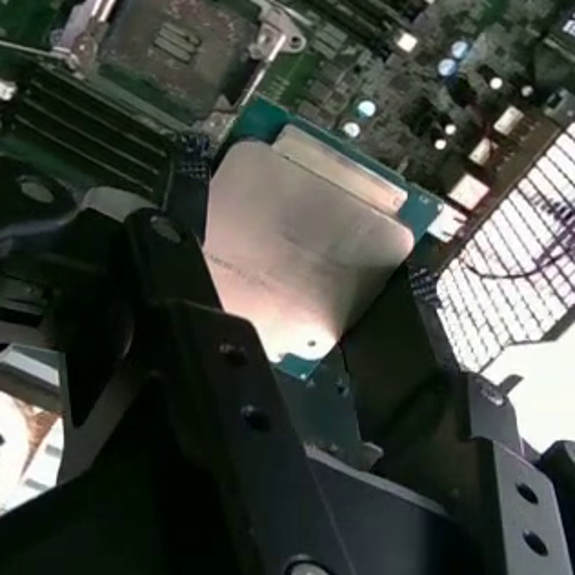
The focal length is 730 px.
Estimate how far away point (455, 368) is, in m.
0.12
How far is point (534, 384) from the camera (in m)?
0.27
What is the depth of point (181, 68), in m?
0.34
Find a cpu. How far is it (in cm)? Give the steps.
Position in the image: (304, 250)
Endpoints: (212, 175), (370, 299)
Size in pixels = √((370 - 212)² + (299 - 175)²) = 201 px
Real size ≈ 4.2 cm
Distance from the camera = focal length × real size / size in pixels = 730 × 4.2 / 201 = 15.3 cm
